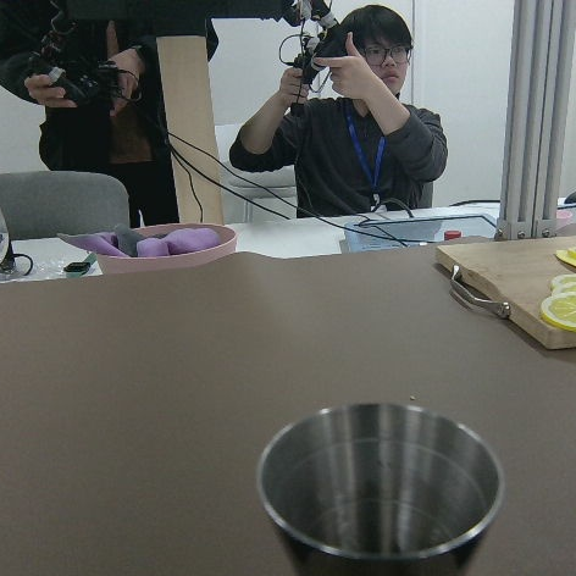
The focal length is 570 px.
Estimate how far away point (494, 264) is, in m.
0.558
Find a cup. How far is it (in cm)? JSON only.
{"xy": [378, 493], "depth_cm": 21.5}
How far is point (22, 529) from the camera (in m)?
0.260
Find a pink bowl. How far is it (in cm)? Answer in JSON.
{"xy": [227, 237], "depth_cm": 82.7}
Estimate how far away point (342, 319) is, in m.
0.486
